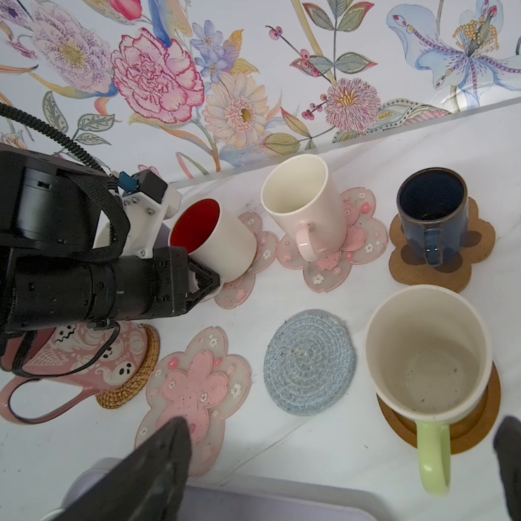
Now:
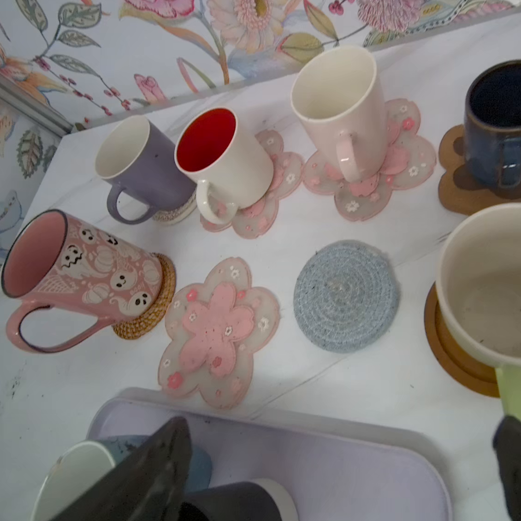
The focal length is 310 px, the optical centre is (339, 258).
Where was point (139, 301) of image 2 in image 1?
[123, 370]
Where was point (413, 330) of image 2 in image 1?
[367, 392]
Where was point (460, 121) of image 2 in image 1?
hidden
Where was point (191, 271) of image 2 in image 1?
[174, 340]
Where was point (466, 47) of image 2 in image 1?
[412, 146]
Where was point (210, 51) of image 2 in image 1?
[205, 147]
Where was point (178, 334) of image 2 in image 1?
[157, 401]
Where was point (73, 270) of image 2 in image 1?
[65, 344]
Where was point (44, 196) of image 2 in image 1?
hidden
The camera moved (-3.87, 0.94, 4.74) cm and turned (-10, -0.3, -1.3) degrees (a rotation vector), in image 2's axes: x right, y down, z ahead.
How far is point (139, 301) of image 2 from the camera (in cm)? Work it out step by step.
In image 1: (123, 370)
Lens distortion: small, but non-square pixels can throw off triangulation
Estimated depth ≈ 36.6 cm
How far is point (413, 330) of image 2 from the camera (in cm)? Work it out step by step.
In image 1: (367, 392)
Lens distortion: small, but non-square pixels can throw off triangulation
Estimated depth ≈ 27.8 cm
